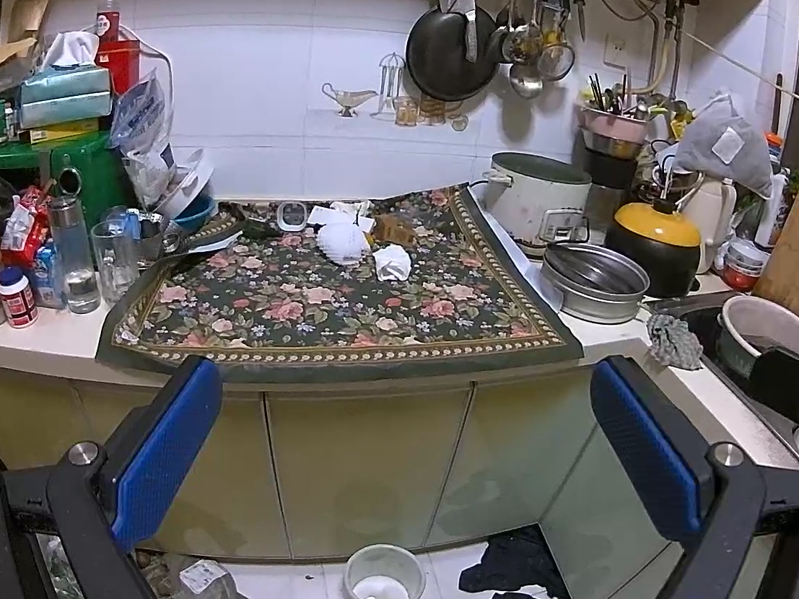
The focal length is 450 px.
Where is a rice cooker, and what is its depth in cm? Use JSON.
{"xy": [535, 197], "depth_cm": 89.9}
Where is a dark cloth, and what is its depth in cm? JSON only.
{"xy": [514, 562], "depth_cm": 92.4}
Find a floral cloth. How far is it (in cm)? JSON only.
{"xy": [270, 308], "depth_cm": 68.1}
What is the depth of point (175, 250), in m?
0.746
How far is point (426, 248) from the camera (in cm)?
95.3
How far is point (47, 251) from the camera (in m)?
0.532
